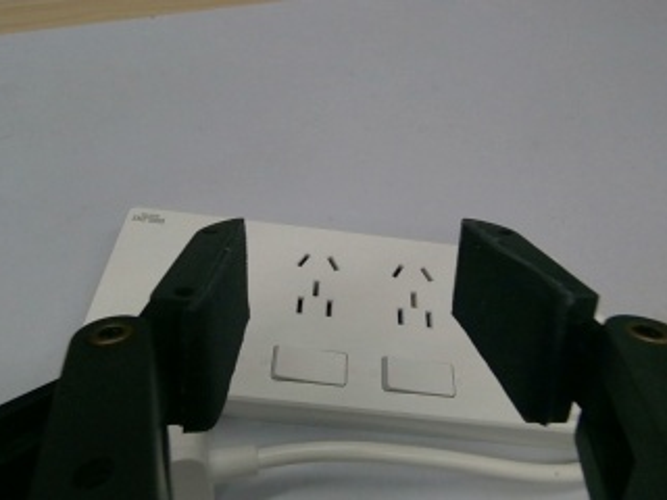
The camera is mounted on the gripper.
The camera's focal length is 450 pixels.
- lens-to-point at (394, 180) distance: 28 cm
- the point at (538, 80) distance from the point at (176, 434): 36 cm
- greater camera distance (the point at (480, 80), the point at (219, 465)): the point at (480, 80)
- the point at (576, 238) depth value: 27 cm
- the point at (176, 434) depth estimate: 15 cm
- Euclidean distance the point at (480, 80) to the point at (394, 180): 14 cm
